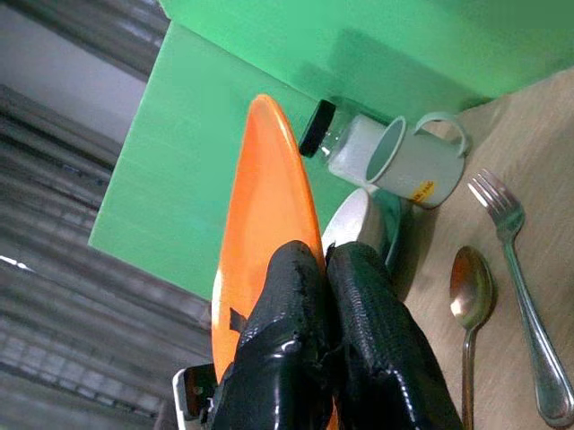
How much further from the lens than the fork at (530, 313) is the spoon at (467, 305) in millimeters? No need to be exact. Answer: 51 millimeters
Report the point-to-point distance between the mug at (404, 162) and the fork at (530, 313). Answer in millimeters. No need to be exact. Answer: 197 millimeters
Compare the depth of the spot at (500, 147) and the mug at (404, 162). Which is farther? Answer: the mug at (404, 162)
